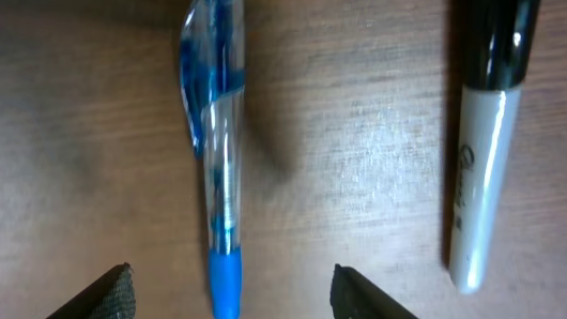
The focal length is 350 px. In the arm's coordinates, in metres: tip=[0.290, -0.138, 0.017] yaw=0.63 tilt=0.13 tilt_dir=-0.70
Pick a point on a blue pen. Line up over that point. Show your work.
Blue pen: at (212, 34)
Going straight down, the gripper lands at: (232, 235)
Error right in the image ≈ -0.005 m
Error up in the image ≈ 0.061 m
Image right, in the arm's axes = (cos(yaw), sin(yaw)) = (cos(0.63), sin(0.63)) = (0.808, 0.589)
Image up, in the arm's axes = (-sin(yaw), cos(yaw)) = (-0.589, 0.808)
Move = error right · image right + error up · image up = -0.005 · (0.808, 0.589) + 0.061 · (-0.589, 0.808) = (-0.040, 0.046) m
Goal = tip + move = (0.290, -0.138) + (-0.040, 0.046) = (0.250, -0.092) m
Distance to move = √((-0.040)² + 0.046²) = 0.061 m
Lined up before moving (within 0.02 m)? 0.061 ≥ 0.02, so no
